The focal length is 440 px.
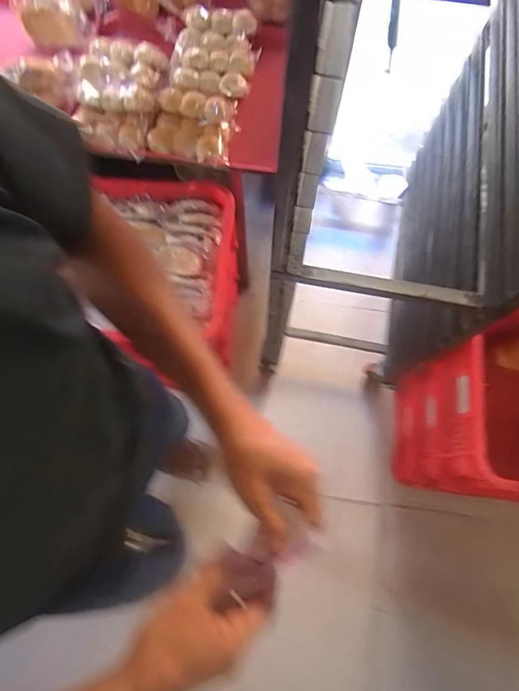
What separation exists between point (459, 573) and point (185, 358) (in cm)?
116.0

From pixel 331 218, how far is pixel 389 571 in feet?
3.760

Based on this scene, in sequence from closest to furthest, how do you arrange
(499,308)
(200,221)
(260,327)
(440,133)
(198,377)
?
(198,377) → (499,308) → (200,221) → (440,133) → (260,327)

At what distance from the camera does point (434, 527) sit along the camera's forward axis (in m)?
1.244

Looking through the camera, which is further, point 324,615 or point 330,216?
point 330,216

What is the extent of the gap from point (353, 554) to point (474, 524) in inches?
13.35

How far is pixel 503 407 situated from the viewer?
1.020 metres

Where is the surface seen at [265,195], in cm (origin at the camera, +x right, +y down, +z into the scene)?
(2.0, -48.8, 142.7)

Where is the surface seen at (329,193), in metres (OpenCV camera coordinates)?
(0.236, -0.517, 1.489)

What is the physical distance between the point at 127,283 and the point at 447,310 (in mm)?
628

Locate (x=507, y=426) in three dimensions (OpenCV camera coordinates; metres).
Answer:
(0.559, 0.183, 1.009)

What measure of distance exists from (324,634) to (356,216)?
4.227 ft

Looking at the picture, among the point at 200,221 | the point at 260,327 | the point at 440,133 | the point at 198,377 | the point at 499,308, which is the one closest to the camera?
the point at 198,377

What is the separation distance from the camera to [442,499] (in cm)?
126.0

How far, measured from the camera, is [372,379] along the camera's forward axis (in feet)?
4.328

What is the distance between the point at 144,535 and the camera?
595 millimetres

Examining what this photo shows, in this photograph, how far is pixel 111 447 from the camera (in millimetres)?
360

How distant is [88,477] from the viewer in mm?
354

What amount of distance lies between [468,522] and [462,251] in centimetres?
73.9

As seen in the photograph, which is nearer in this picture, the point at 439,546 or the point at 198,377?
the point at 198,377

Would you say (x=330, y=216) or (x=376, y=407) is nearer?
(x=376, y=407)

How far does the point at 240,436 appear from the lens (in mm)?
370

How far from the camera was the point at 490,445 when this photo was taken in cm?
97.5
